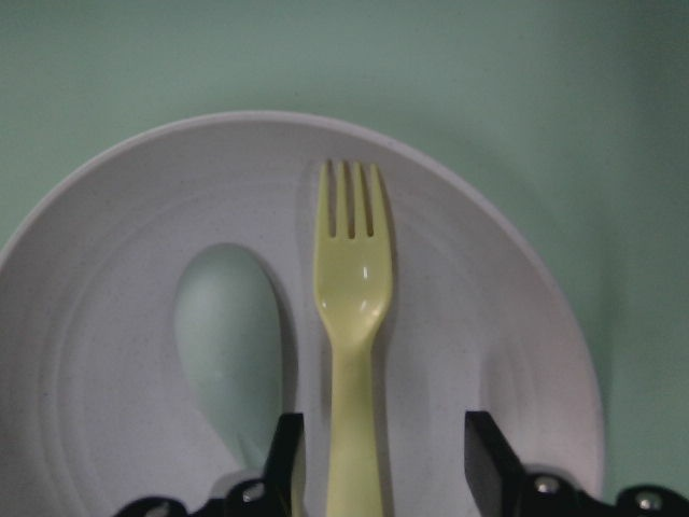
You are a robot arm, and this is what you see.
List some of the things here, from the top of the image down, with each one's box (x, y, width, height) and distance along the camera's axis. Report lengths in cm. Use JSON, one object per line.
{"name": "white plate", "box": [0, 112, 603, 405], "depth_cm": 17.7}
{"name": "yellow plastic fork", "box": [313, 163, 80, 354], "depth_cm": 15.6}
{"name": "green plastic spoon", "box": [174, 244, 108, 225], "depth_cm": 15.5}

